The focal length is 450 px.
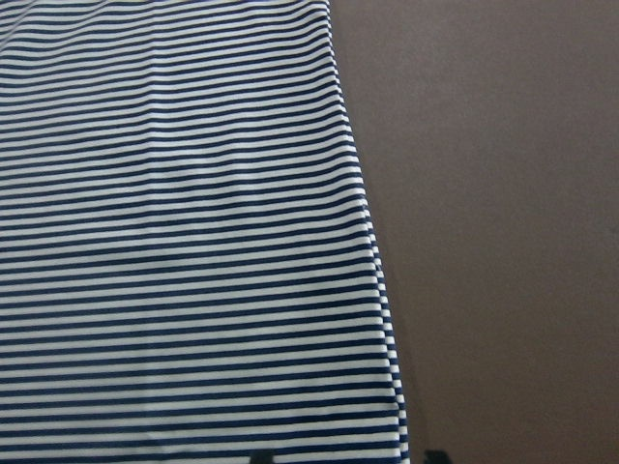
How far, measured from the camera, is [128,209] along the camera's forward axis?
0.251 m

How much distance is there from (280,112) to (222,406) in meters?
0.159

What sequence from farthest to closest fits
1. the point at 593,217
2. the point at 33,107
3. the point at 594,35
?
the point at 33,107, the point at 594,35, the point at 593,217

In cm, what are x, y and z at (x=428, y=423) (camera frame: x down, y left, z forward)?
(8.8, -5.3, 20.2)

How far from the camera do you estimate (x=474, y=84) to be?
0.249 m

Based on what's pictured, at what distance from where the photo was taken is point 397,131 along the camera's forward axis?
246 millimetres

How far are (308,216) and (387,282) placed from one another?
53 mm

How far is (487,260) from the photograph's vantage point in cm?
22.1

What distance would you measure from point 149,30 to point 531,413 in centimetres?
30.9

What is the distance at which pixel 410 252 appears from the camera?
22.6cm

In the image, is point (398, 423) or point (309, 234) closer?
point (398, 423)

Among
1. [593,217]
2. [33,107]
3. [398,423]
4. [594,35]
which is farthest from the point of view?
[33,107]

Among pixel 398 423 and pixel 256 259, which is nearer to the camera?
pixel 398 423

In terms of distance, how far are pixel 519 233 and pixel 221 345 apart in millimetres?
159

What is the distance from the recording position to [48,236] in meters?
0.251

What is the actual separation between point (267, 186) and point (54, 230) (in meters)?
0.124

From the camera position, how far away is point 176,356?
0.733 feet

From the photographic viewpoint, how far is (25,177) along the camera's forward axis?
26.6 centimetres

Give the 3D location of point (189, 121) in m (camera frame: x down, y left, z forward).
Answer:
(-0.066, 0.073, 0.269)

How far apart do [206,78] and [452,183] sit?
0.528 feet

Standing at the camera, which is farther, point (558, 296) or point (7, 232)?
point (7, 232)

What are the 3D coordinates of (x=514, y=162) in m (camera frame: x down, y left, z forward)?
(-0.035, -0.106, 0.233)

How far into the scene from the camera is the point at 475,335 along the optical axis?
0.693 feet
